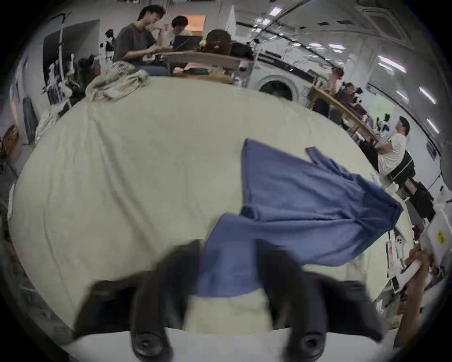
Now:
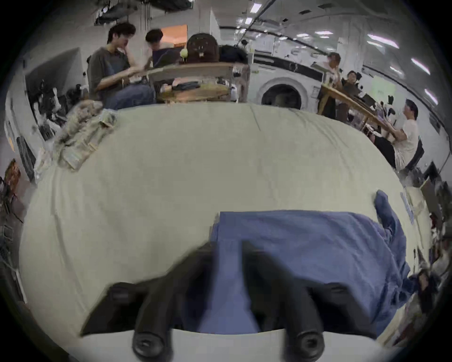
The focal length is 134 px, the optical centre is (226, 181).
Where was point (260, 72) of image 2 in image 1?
[261, 69]
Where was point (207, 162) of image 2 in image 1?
[213, 103]
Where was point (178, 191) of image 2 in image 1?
[196, 109]
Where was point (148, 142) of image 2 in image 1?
[176, 92]
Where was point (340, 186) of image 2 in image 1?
[297, 132]
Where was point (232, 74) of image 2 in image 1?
[238, 68]
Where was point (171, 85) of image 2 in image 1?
[183, 68]
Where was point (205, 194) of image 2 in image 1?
[210, 111]
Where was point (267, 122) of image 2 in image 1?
[254, 97]
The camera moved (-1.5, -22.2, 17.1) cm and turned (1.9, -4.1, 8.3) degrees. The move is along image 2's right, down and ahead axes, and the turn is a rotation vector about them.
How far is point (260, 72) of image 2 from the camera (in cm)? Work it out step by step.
Match in image 1: (261, 69)
Lens distortion: too large to triangulate
Estimated depth: about 70.2 cm
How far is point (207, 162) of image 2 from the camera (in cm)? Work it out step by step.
Match in image 1: (213, 103)
Lens distortion: too large to triangulate
Estimated depth: about 27.4 cm
